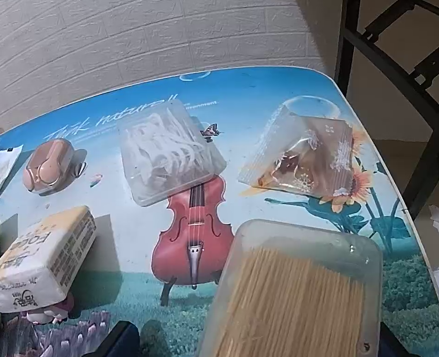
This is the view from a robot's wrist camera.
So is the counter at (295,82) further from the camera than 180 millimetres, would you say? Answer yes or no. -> yes
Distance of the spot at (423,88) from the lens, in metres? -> Roughly 0.322 metres.
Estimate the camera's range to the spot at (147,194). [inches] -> The depth is 6.6 inches.
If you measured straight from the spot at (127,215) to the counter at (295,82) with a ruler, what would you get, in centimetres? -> It comes to 20.2 centimetres.
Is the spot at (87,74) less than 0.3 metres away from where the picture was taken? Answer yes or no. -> no
